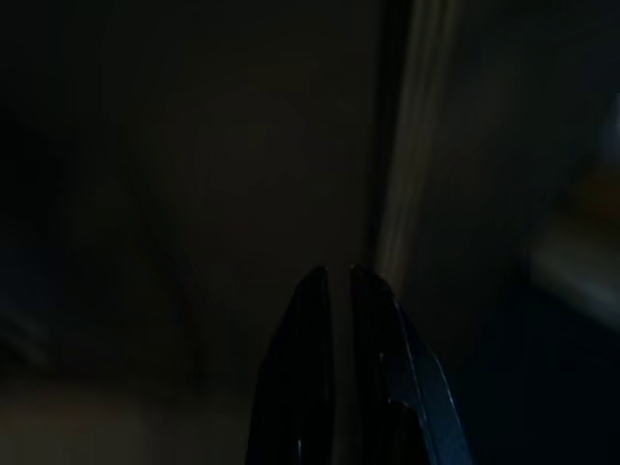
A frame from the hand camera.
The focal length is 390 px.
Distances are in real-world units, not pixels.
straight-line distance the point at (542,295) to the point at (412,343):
132cm
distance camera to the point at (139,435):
82cm
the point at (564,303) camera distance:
117cm
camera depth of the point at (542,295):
118cm
